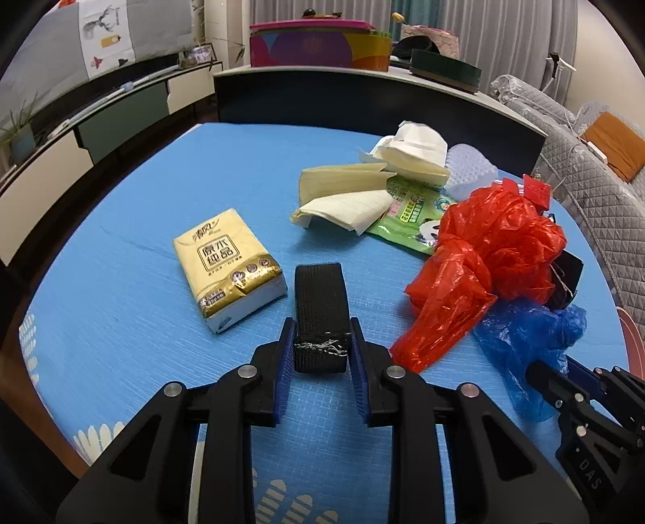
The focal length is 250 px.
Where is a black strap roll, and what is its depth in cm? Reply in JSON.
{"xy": [319, 298], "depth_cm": 12.3}
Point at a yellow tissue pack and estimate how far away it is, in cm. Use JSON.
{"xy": [226, 262], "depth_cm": 13.6}
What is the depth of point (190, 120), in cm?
139.8
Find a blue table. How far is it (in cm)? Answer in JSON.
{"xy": [121, 282], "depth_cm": 15.1}
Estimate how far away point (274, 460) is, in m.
0.092
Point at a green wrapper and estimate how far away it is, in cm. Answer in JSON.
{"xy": [415, 218], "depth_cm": 19.7}
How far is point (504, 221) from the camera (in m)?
0.111
